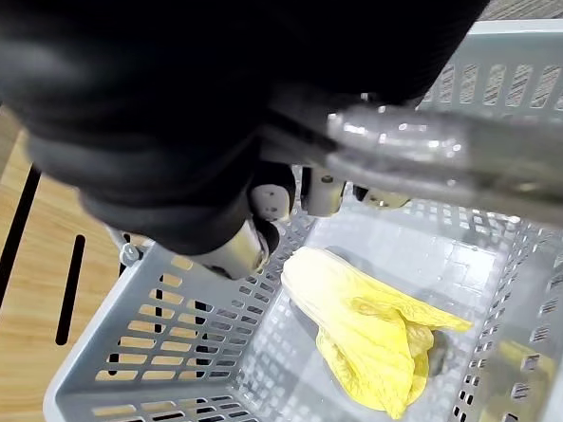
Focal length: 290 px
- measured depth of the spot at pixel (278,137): 3 in
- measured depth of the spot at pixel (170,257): 9 in
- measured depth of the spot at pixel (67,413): 7 in
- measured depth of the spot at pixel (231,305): 12 in
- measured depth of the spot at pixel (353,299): 11 in
